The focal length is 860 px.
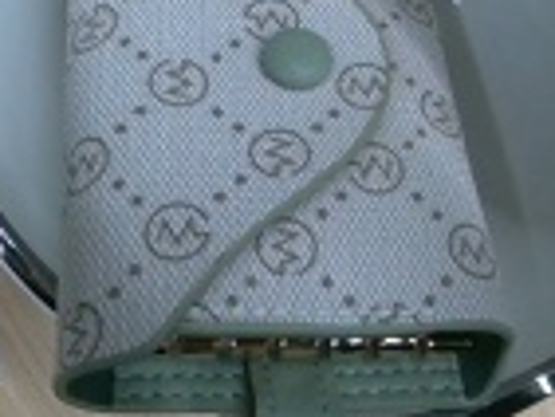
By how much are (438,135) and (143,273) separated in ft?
0.164

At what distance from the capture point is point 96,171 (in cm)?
11.5

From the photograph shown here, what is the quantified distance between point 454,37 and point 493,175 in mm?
27

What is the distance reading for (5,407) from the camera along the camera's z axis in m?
0.194

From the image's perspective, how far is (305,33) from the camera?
4.95 inches

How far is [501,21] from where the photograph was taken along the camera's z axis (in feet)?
0.524

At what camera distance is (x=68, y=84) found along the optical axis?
125 mm

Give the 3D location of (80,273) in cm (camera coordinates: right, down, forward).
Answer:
(-2.6, 0.8, 11.0)

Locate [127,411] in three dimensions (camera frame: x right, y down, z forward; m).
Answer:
(-0.021, 0.029, 0.120)

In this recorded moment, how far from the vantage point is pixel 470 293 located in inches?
4.64

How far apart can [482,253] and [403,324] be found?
0.64 inches

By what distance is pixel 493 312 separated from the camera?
0.386 ft

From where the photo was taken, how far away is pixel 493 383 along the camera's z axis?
0.408 feet

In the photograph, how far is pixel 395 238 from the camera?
0.119 metres

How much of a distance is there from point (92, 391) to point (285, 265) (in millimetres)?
32

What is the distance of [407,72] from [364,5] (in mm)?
13

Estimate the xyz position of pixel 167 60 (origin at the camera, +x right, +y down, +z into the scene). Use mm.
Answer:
(-16, -21, 122)
